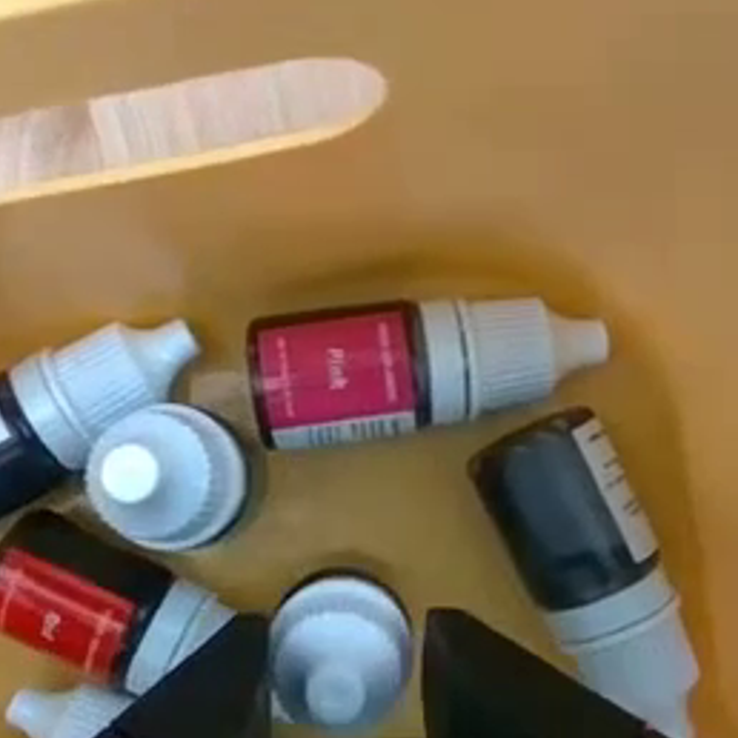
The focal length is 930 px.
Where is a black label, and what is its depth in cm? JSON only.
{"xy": [15, 436], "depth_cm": 12.9}
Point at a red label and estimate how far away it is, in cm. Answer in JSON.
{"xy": [87, 599], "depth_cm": 12.8}
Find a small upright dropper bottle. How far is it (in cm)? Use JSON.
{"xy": [336, 650], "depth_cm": 10.9}
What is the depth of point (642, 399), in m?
0.127
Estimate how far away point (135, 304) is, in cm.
13.1
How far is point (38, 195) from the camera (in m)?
0.094
